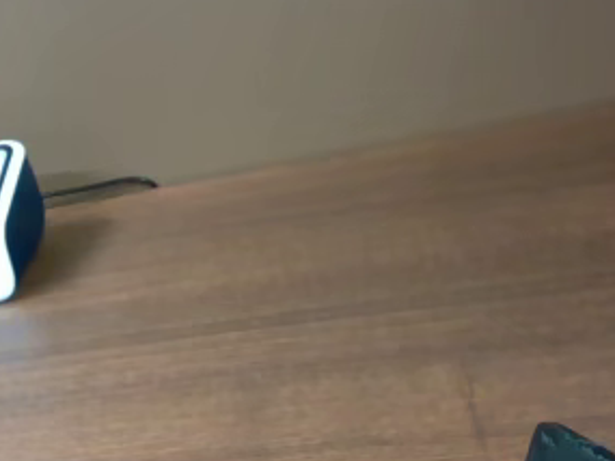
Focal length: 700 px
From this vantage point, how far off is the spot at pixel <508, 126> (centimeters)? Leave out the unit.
61.3
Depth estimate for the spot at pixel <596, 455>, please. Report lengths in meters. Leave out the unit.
0.088
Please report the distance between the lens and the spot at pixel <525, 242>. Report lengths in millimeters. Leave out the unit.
462
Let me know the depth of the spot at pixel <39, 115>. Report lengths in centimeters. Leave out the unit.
59.1
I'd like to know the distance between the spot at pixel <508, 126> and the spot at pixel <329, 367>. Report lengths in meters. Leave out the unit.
0.317
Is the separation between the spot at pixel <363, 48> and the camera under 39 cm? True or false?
false
